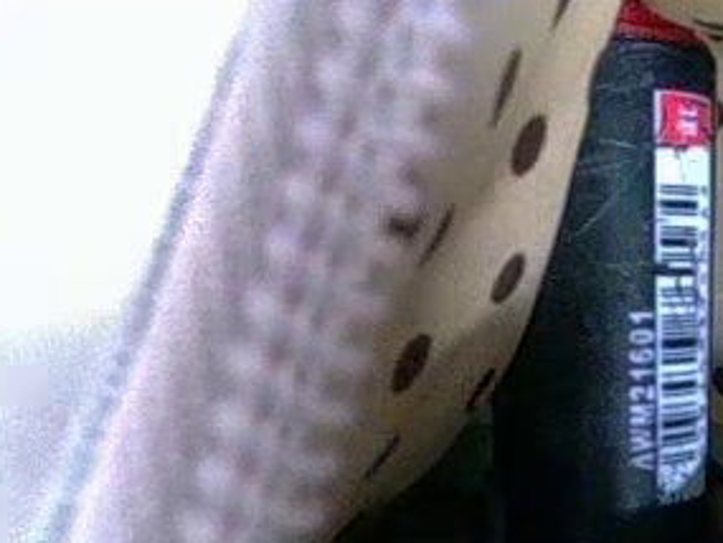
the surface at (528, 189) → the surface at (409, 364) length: 15 millimeters
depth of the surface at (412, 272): 61 millimeters
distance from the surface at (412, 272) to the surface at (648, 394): 25 millimeters
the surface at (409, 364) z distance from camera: 69 millimeters
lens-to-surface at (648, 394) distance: 75 millimeters
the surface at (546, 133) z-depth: 70 millimeters
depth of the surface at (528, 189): 71 millimeters
